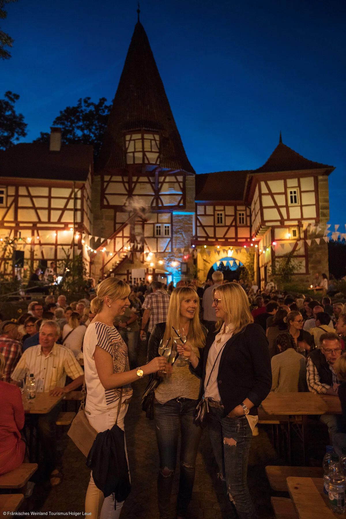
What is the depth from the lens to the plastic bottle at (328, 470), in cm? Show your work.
Edges: (329, 445), (325, 494)
Physical size parallel to the image plane ≈ 29.6 cm
Size in the image = √((329 − 325)² + (494 − 445)²) = 49 px
Focal length ≈ 400 px
Distance = focal length × physical size ÷ size in the image = 400 × 29.6 ÷ 49 = 241.6 cm
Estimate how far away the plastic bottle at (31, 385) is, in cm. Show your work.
Edges: (31, 373), (31, 400)
Physical size parallel to the image plane ≈ 26.8 cm
Size in the image = 400 − 373 = 27 px
Distance = focal length × physical size ÷ size in the image = 400 × 26.8 ÷ 27 = 397.0 cm
